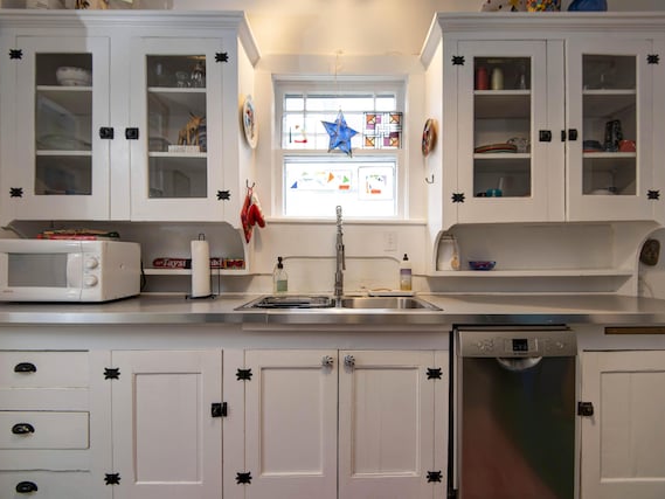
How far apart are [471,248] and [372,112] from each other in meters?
1.01

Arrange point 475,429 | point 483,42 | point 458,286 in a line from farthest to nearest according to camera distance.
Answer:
point 458,286 → point 483,42 → point 475,429

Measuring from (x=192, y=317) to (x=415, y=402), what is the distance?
37.2 inches

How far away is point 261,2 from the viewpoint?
80.3 inches

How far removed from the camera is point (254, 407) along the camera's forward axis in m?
1.36

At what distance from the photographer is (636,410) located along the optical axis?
1.37m

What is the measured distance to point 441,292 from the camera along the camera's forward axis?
2.01 meters

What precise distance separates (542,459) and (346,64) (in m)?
2.18

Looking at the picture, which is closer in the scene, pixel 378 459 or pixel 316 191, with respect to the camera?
pixel 378 459

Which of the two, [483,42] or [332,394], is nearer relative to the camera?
[332,394]

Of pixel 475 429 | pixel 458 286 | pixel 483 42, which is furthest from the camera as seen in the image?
pixel 458 286

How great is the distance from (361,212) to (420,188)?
373mm

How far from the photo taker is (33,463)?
135 centimetres

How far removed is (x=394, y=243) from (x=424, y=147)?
57 cm

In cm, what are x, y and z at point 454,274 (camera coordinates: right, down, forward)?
(66, 13, 183)

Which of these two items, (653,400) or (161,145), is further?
(161,145)

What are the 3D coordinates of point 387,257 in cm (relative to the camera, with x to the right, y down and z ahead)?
(33, 5, 201)

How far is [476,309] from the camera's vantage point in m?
1.44

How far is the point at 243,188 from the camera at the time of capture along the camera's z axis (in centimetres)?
178

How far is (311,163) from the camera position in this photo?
2090mm

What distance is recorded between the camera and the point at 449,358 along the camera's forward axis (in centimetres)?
137

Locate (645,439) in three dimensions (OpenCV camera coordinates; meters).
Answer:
(1.28, 0.77, 1.37)

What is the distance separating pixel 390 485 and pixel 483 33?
2089mm
